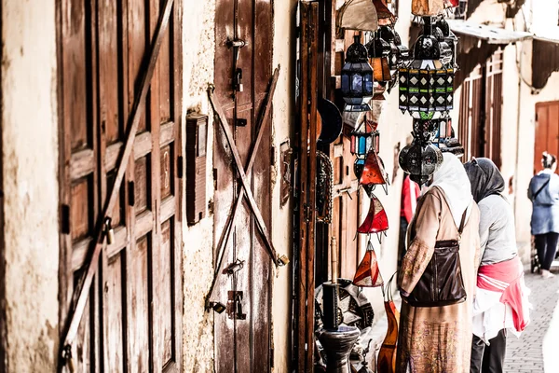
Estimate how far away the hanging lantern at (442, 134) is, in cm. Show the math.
Edge pixels: (446, 115), (446, 148)
True size ≈ 28.2 cm
Apparent size = 148 - 115 = 33 px
Focal length ≈ 1000 px
Distance = focal length · true size / apparent size = 1000 · 28.2 / 33 = 854.5 cm
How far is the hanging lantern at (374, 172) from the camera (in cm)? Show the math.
Edge pixels: (370, 150), (374, 190)
True size ≈ 29.9 cm
Apparent size = √((374 - 370)² + (190 - 150)²) = 40 px
Distance = focal length · true size / apparent size = 1000 · 29.9 / 40 = 747.5 cm
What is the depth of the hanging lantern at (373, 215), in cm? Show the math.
Edge pixels: (373, 196), (373, 233)
True size ≈ 28.5 cm
Apparent size = 233 - 196 = 37 px
Distance = focal length · true size / apparent size = 1000 · 28.5 / 37 = 770.3 cm
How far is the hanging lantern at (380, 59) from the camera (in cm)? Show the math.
Edge pixels: (378, 29), (387, 82)
True size ≈ 42.1 cm
Apparent size = √((387 - 378)² + (82 - 29)²) = 54 px
Distance = focal length · true size / apparent size = 1000 · 42.1 / 54 = 779.6 cm
